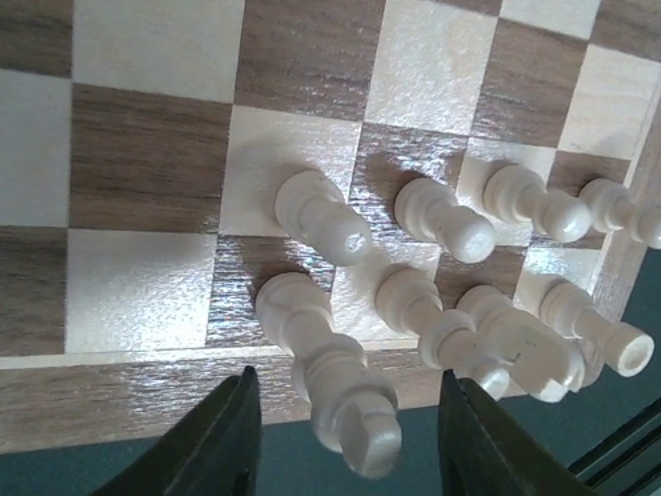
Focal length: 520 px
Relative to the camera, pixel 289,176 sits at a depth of 121 mm.
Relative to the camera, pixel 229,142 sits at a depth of 113 mm.
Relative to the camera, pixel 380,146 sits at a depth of 126 mm.
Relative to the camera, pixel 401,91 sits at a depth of 122 mm.
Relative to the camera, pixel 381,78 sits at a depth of 119 mm.
